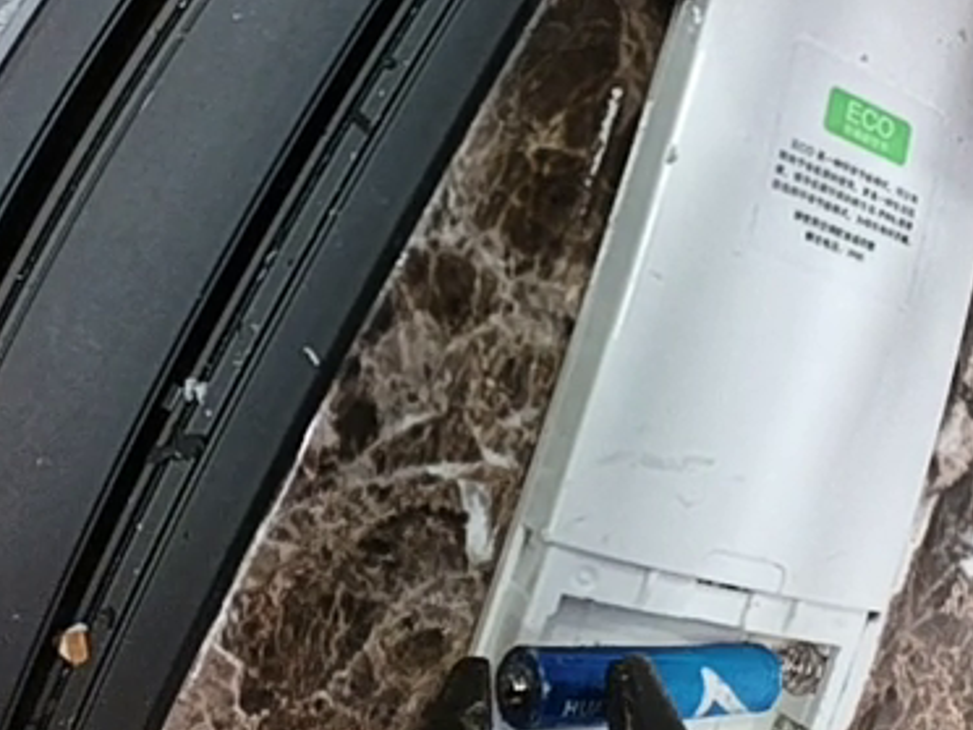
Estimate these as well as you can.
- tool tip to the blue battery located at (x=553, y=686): 0.7 centimeters
